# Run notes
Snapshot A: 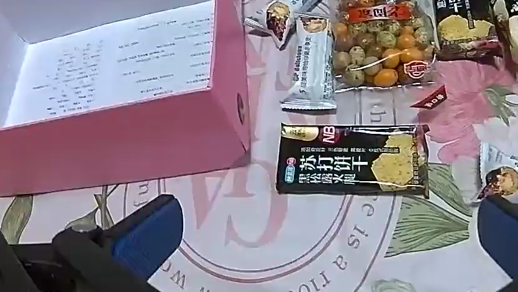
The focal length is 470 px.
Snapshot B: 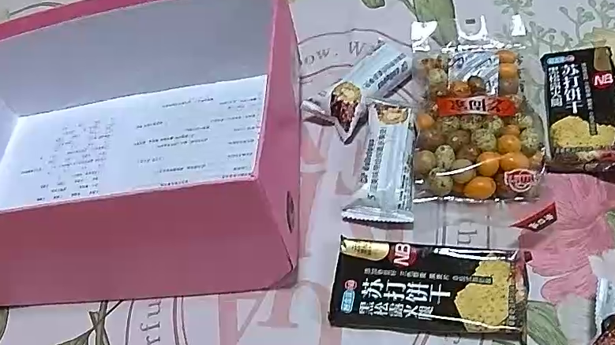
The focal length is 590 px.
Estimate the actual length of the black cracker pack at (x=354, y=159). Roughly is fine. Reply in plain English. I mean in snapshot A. At full length, the black cracker pack at (x=354, y=159) measures close to 12 centimeters.
